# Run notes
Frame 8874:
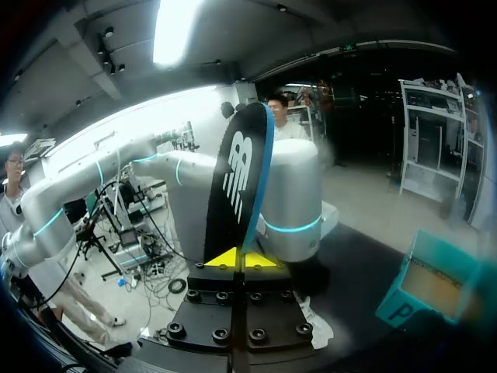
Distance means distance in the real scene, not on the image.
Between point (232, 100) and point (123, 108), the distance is 3.27 metres.
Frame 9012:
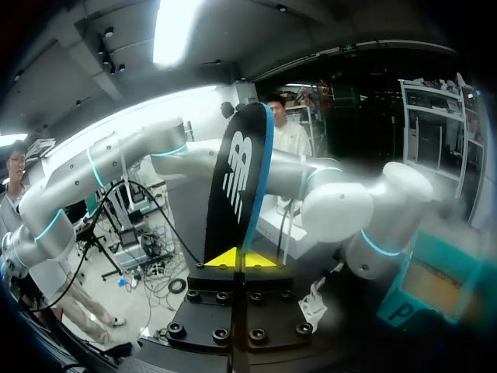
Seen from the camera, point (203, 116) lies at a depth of 4.32 metres.
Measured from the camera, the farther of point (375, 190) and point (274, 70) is point (274, 70).
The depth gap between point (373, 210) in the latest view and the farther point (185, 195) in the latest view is 1.24 metres.
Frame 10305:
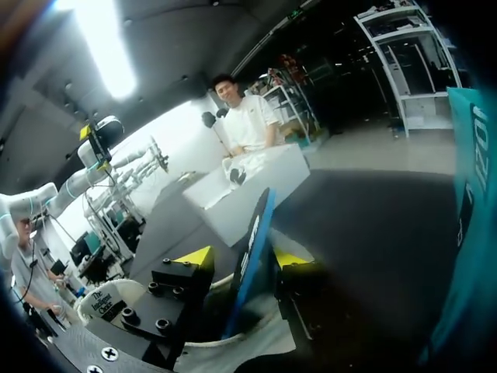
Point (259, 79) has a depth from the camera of 3.10 metres.
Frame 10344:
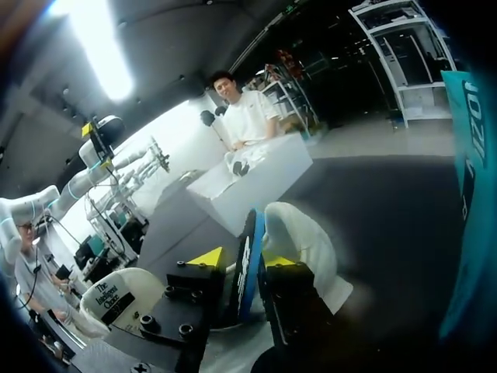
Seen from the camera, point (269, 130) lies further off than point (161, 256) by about 0.75 metres.
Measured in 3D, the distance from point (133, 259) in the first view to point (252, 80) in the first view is 5.44 metres.
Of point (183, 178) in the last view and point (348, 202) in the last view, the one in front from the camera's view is point (348, 202) in the last view.
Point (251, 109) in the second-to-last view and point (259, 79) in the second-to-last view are 2.63 metres apart.
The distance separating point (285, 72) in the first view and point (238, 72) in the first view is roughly 1.52 metres.
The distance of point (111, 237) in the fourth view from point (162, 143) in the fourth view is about 3.27 metres.
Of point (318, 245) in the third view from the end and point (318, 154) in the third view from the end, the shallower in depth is point (318, 245) in the third view from the end.
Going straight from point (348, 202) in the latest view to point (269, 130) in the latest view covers 1.09 metres.
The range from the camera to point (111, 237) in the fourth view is 1.48 metres.
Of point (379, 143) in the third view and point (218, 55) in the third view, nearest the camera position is point (379, 143) in the third view.
